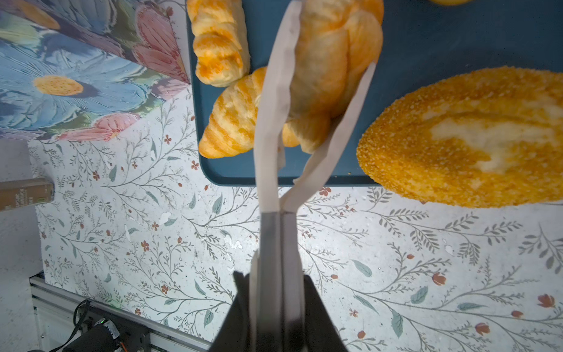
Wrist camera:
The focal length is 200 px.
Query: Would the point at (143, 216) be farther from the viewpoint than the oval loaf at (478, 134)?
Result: Yes.
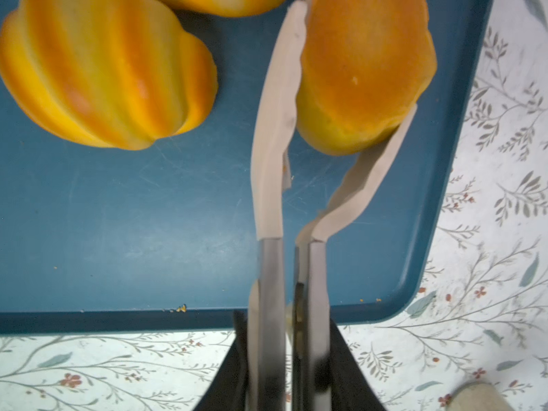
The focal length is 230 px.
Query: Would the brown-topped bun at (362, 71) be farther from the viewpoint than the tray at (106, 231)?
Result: No.
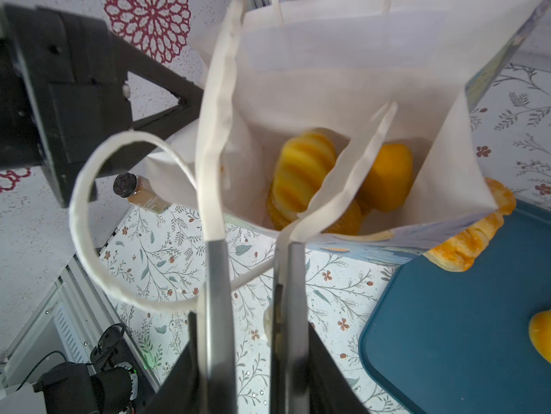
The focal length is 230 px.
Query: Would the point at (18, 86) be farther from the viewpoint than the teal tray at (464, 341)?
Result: No.
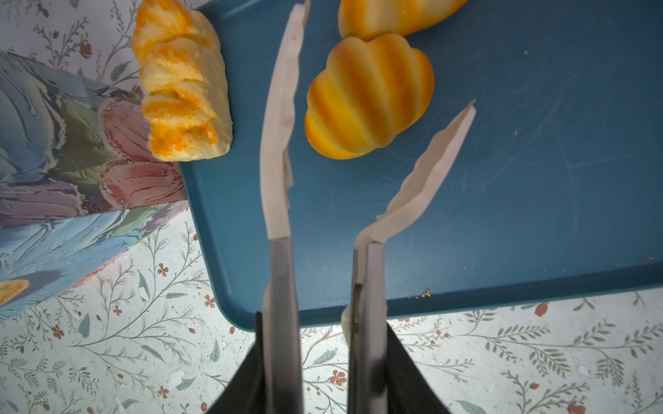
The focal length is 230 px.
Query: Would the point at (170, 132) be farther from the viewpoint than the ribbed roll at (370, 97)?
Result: Yes.
